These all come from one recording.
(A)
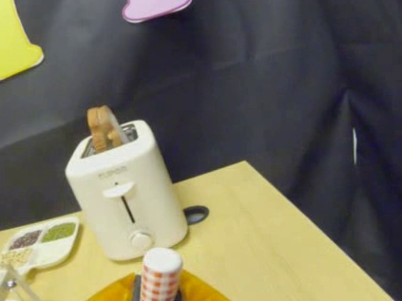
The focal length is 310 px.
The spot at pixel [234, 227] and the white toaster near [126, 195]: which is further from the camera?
The spot at pixel [234, 227], by depth.
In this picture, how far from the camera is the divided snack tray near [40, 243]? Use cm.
Roughly 47.1 centimetres.
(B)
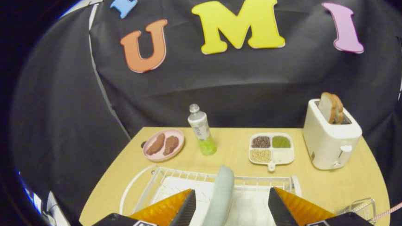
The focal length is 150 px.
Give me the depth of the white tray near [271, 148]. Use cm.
The camera is 49.7 centimetres from the white tray near [271, 148].
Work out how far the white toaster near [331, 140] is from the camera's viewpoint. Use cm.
About 27.7 centimetres from the camera.
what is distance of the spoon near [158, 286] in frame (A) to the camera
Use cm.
Looks like 9.2 centimetres.
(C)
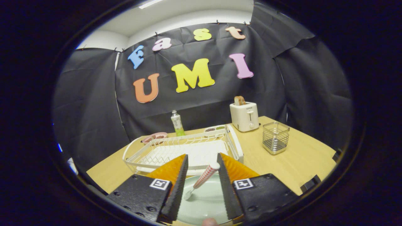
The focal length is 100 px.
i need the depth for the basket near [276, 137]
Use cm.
It's 26.6 centimetres away.
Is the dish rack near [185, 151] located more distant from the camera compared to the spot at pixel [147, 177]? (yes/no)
Yes.
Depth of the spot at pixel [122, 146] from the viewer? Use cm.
It's roughly 76.3 centimetres from the lens.
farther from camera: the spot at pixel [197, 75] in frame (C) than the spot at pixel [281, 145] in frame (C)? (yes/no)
Yes.
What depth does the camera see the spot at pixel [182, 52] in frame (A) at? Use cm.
Roughly 67.4 centimetres from the viewpoint.
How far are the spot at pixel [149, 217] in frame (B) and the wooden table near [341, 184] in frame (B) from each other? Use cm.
Somewhere around 52.4 centimetres.
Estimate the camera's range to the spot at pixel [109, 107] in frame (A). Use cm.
The spot at pixel [109, 107] in frame (A) sits about 66.2 centimetres away.
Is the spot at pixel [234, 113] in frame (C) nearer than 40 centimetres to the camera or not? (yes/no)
No.
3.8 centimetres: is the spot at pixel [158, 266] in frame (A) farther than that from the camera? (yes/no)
Yes.
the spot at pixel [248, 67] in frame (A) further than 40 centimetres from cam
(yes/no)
Yes.
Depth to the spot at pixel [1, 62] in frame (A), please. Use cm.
It's about 57.0 centimetres away.
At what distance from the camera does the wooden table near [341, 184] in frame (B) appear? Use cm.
That's 25.0 centimetres.
